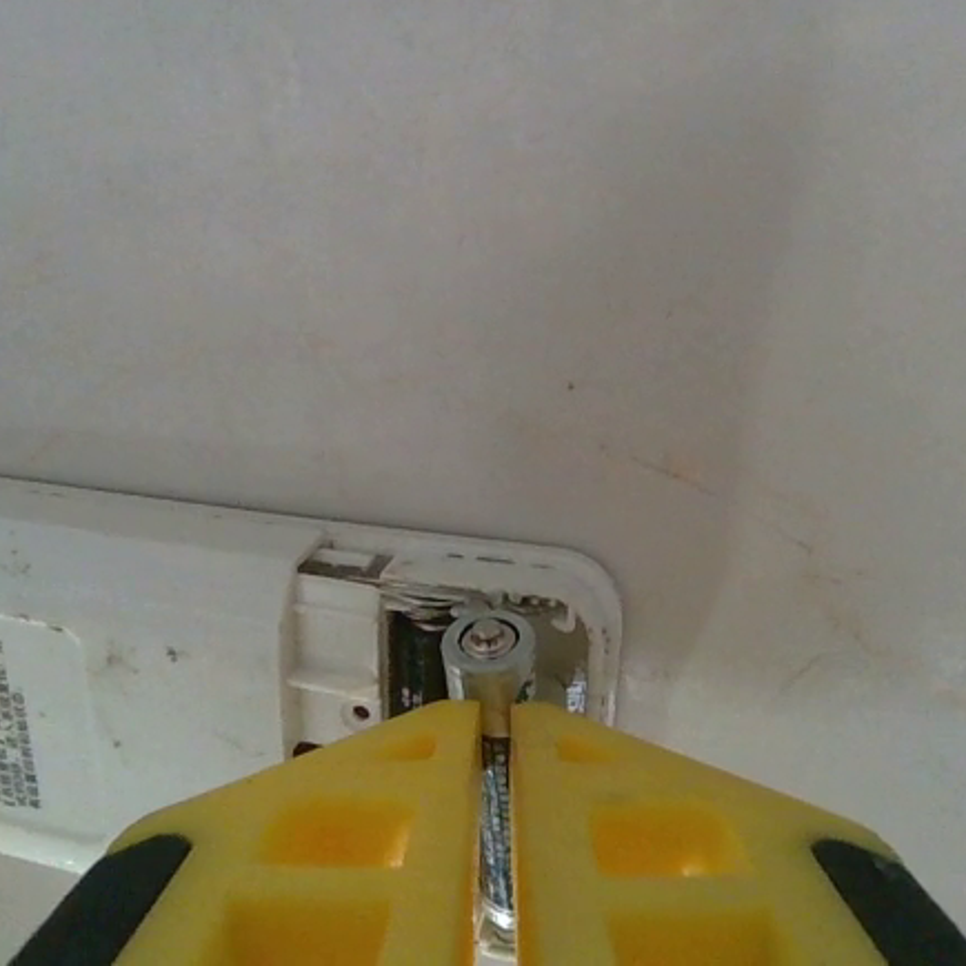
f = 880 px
* **the dark battery offset from gripper (L/R):** Left by 1 cm
* **distance from camera to the dark battery:** 10 cm
* **tool-frame up/down offset to the dark battery:** Up by 1 cm
